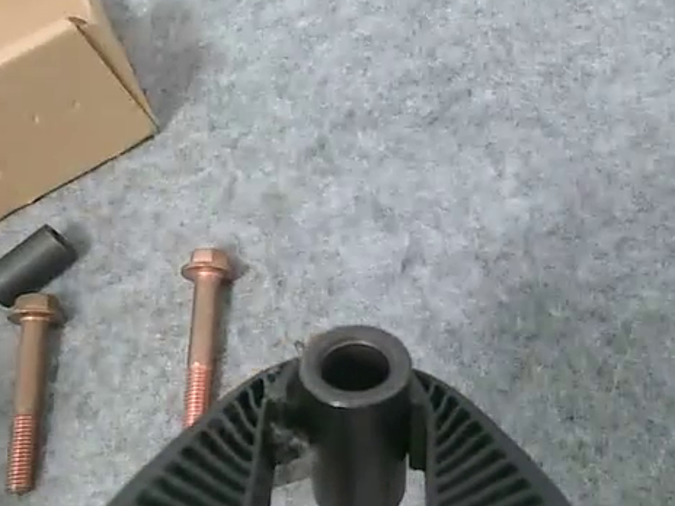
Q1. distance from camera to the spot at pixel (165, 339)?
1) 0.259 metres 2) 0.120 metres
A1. 1

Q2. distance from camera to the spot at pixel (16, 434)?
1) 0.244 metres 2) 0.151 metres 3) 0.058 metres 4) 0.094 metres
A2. 1

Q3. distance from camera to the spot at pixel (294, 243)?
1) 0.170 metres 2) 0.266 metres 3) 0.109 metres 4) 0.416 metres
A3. 2

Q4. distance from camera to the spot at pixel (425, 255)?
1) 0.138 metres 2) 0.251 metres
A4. 2

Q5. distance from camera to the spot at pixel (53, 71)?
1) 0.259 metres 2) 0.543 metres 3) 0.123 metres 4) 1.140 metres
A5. 1

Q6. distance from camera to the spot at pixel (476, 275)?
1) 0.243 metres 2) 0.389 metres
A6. 1

